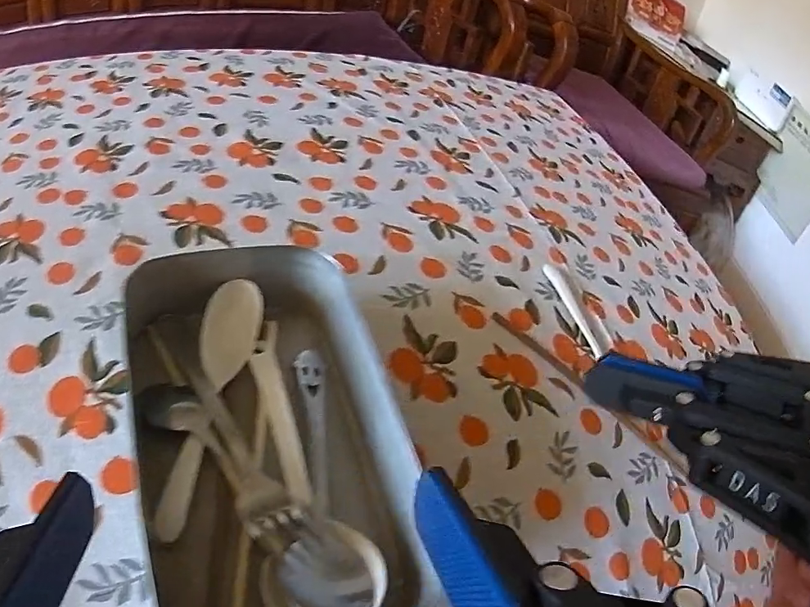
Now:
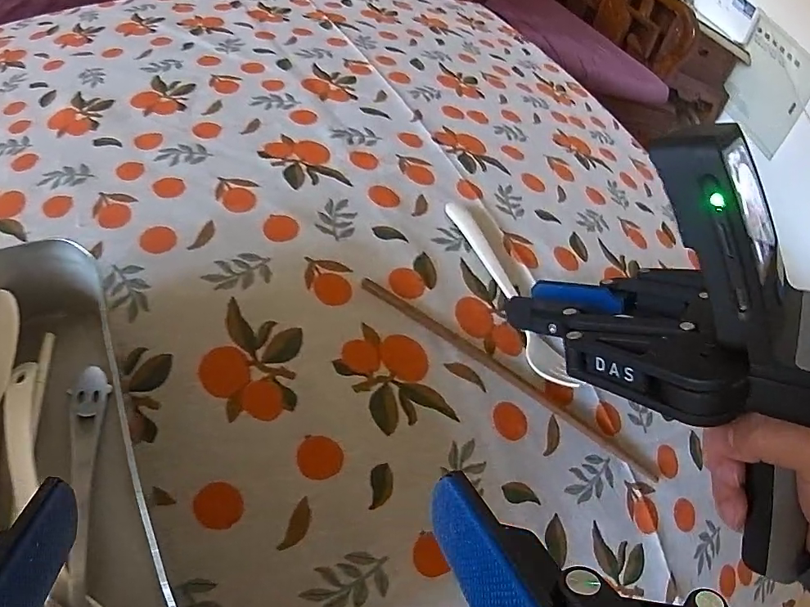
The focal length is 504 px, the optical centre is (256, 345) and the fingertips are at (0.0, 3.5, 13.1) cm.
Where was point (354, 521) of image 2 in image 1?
[498, 476]
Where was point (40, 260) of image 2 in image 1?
[286, 262]
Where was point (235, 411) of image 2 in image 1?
[416, 394]
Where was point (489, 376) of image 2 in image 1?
[576, 390]
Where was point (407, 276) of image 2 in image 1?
[520, 314]
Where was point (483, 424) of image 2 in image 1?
[574, 421]
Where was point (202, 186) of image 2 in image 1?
[370, 227]
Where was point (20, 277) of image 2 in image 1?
[263, 273]
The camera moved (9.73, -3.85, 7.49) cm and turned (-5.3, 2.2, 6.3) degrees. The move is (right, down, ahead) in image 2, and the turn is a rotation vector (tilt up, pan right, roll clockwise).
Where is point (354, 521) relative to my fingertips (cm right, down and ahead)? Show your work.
Match in image 1: (498, 476)
Lens distortion: too large to triangulate
Depth by eye ≈ 20.3 cm
Right of the camera ≈ 4.2 cm
Down from the camera ≈ 7.5 cm
Offset = (right, down, depth) - fingertips = (4.2, 7.5, 20.3) - (0.0, 3.5, 13.1) = (4.2, 4.0, 7.2) cm
Between the fingers? no
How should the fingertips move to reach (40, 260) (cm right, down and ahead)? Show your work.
Match in image 1: (286, 262)
Lens distortion: too large to triangulate
Depth by eye ≈ 21.1 cm
Right of the camera ≈ -9.8 cm
Down from the camera ≈ -3.8 cm
Offset = (right, down, depth) - fingertips = (-9.8, -3.8, 21.1) - (0.0, 3.5, 13.1) = (-9.8, -7.3, 8.0) cm
Between the fingers? no
